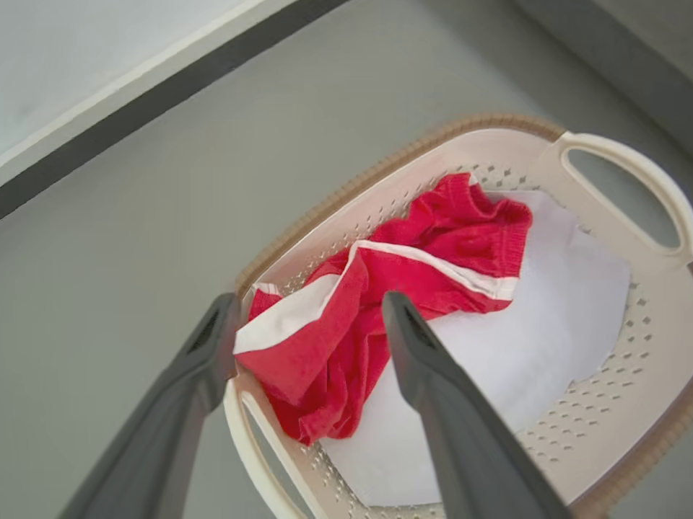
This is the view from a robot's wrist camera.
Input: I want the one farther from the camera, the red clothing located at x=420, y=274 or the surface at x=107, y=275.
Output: I think the surface at x=107, y=275.
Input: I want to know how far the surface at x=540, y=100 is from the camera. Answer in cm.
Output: Depth: 46.5 centimetres.
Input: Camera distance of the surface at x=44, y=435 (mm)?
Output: 333 millimetres.
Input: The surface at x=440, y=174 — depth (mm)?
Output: I'd estimate 302 millimetres.
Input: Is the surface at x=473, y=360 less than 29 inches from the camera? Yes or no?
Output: yes
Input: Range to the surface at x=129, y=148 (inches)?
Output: That's 17.9 inches.
